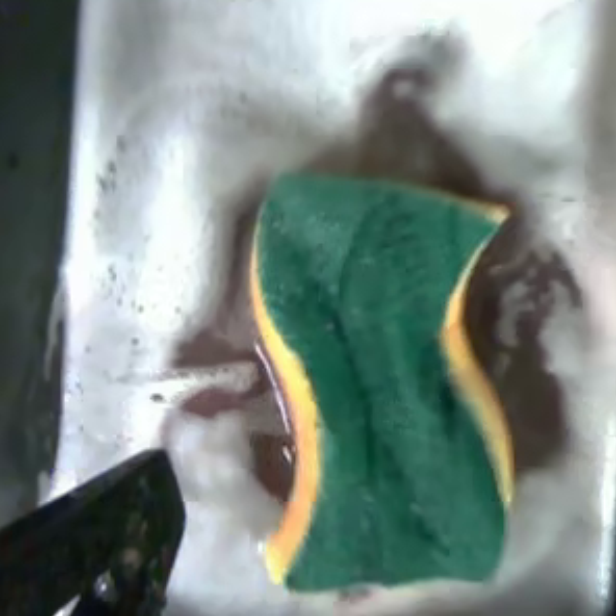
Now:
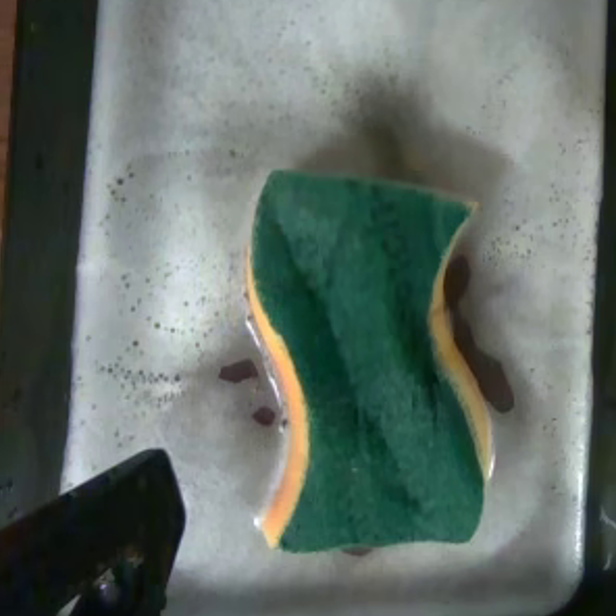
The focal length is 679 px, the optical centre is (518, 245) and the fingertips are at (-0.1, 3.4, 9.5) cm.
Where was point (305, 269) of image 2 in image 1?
[315, 282]
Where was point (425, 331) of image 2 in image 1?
[441, 352]
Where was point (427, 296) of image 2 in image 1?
[443, 314]
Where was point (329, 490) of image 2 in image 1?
[341, 523]
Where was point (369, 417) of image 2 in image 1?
[384, 444]
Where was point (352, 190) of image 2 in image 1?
[367, 197]
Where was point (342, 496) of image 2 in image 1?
[354, 529]
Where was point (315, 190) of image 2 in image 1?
[326, 196]
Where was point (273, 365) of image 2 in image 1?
[281, 384]
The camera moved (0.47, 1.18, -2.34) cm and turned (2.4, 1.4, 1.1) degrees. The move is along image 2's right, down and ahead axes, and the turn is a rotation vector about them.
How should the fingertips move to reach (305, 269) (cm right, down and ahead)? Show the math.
Same point in image 1: (315, 282)
Lens distortion: small
Corrected for the turn = (315, 282) rotated by (-2.4, -1.4, -1.1) degrees = (297, 315)
Disparity in y = 315 - 269 = 46 px
Pixels from centre = 315 - 245 = 70 px
Depth = (focal length * move down - pixels from centre * move ahead) / disparity = (679 * 1.18 - 70 * (-2.34)) / 46 = (801.22 - (-163.8)) / 46 = 965.02 / 46 = 21.0 cm
Right of the camera = (x - centre x) * depth / focal length = (305 - 518) * 21.0 / 679 = -6.6 cm
Down from the camera = (y - centre y) * depth / focal length = (269 - 245) * 21.0 / 679 = 0.7 cm
From the fingertips = (right, down, depth) - fingertips = (-6.6, 0.7, 21.0) - (-0.1, 3.4, 9.5) = (-6.5, -2.7, 11.5) cm
Between the fingers? no
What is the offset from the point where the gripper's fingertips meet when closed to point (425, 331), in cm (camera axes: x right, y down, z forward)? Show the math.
Same point in image 1: (441, 352)
Lens distortion: small
Corrected for the turn = (441, 352) rotated by (-2.4, -1.4, -1.1) degrees = (426, 383)
Disparity in y = 383 - 331 = 52 px
Pixels from centre = 383 - 245 = 138 px
Depth = (focal length * move down - pixels from centre * move ahead) / disparity = (679 * 1.18 - 138 * (-2.34)) / 52 = (801.22 - (-322.92)) / 52 = 1124.14 / 52 = 21.6 cm
Right of the camera = (x - centre x) * depth / focal length = (425 - 518) * 21.6 / 679 = -3.0 cm
Down from the camera = (y - centre y) * depth / focal length = (331 - 245) * 21.6 / 679 = 2.7 cm
From the fingertips = (right, down, depth) - fingertips = (-3.0, 2.7, 21.6) - (-0.1, 3.4, 9.5) = (-2.9, -0.7, 12.1) cm
Between the fingers? no
